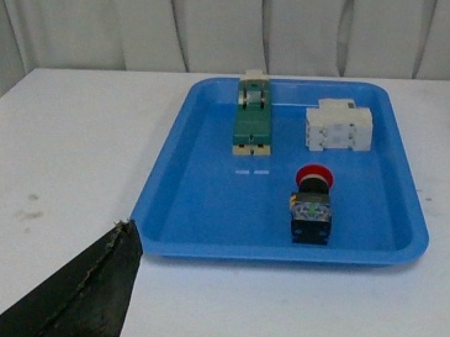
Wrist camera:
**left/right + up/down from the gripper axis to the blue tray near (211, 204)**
left: 8.5 cm, then down: 25.3 cm

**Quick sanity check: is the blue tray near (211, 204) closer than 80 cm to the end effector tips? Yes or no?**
yes

